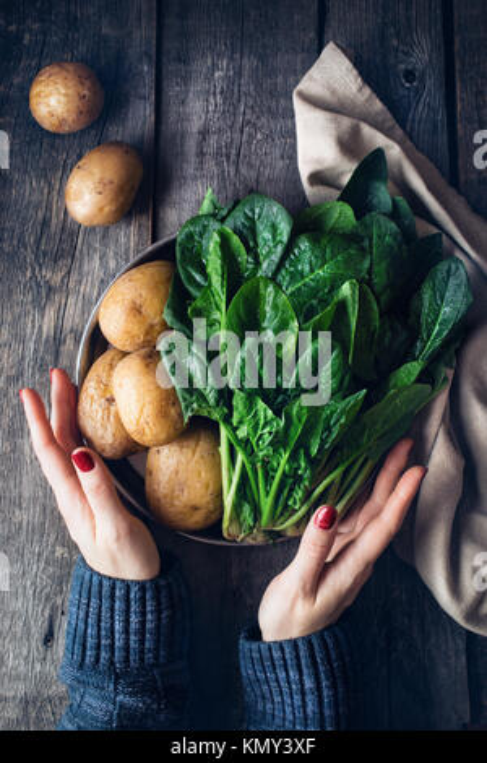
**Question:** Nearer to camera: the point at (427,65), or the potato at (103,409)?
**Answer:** The potato at (103,409), it seems.

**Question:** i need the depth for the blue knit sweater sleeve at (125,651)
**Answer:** Around 86 cm.

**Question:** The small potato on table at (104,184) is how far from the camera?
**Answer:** Maybe 91 cm.

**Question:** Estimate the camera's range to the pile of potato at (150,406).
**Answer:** It's 81 cm away.

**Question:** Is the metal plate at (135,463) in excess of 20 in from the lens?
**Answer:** Yep

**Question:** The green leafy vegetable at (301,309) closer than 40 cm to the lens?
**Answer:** Nope

